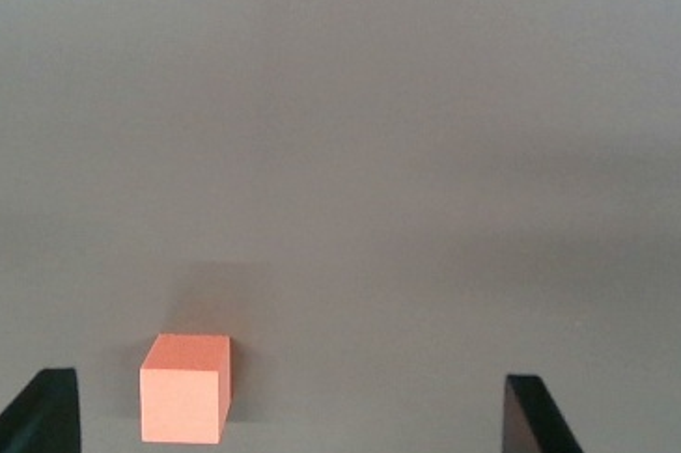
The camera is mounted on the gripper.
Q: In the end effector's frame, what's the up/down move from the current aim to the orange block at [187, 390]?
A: 0.189 metres down.
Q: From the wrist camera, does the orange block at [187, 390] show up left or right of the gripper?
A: Left.
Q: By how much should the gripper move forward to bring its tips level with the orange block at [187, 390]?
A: Around 0.373 metres.
